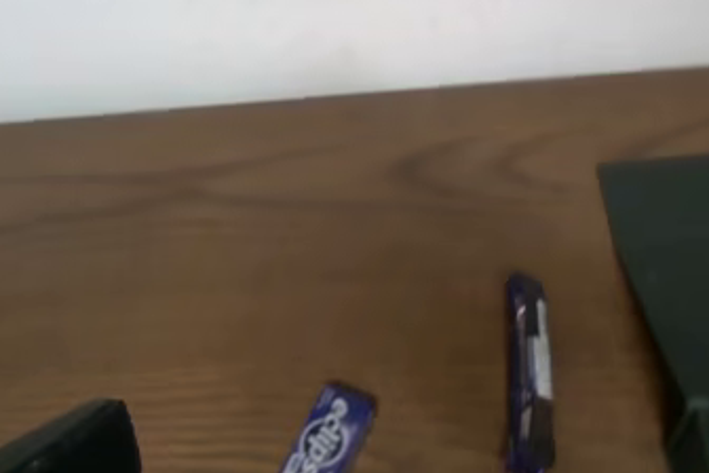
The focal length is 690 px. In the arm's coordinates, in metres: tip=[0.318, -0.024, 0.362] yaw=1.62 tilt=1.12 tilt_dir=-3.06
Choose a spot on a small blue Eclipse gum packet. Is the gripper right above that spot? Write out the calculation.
Small blue Eclipse gum packet: pixel (326, 446)
Going straight down, the gripper lands: below the picture
Error right in the picture ~ -0.098 m
Error up in the picture ~ 0.112 m
Picture right, in the arm's axes = (cos(yaw), sin(yaw)) = (cos(1.62), sin(1.62)) = (-0.049, 0.999)
Picture up, in the arm's axes = (-sin(yaw), cos(yaw)) = (-0.999, -0.049)
Move = error right * picture right + error up * picture up = -0.098 * (-0.049, 0.999) + 0.112 * (-0.999, -0.049) = (-0.107, -0.103) m
Goal = tip + move = (0.318, -0.024) + (-0.107, -0.103) = (0.211, -0.127) m
Distance to move = sqrt((-0.107)**2 + (-0.103)**2) = 0.149 m
Lined up (within 0.02 m)? 0.149 >= 0.02, so no
